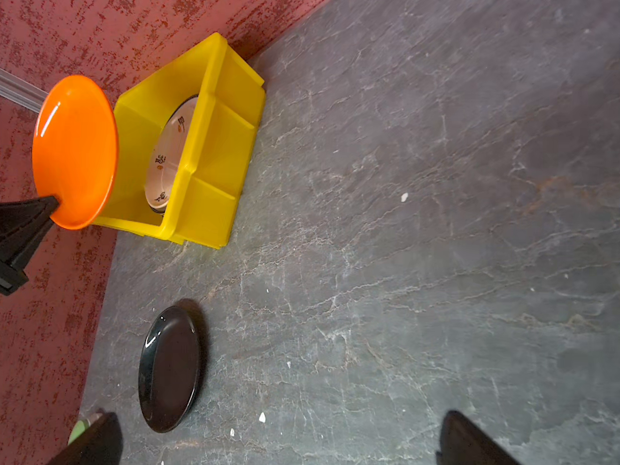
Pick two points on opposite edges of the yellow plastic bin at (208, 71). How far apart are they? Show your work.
Real size ≈ 24.2 cm
Opposite edges: (157, 238), (205, 39)
Size in the image = √((205 - 157)² + (238 - 39)²) = 205 px
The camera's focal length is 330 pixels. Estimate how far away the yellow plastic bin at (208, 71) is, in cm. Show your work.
Depth = focal length × real size / size in the image = 330 × 24.2 / 205 = 39.0 cm
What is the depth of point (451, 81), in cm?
27.7
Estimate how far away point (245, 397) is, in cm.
35.0
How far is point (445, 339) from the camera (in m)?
0.232
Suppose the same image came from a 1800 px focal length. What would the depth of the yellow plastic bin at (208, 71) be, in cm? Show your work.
Depth = focal length × real size / size in the image = 1800 × 24.2 / 205 = 212.5 cm
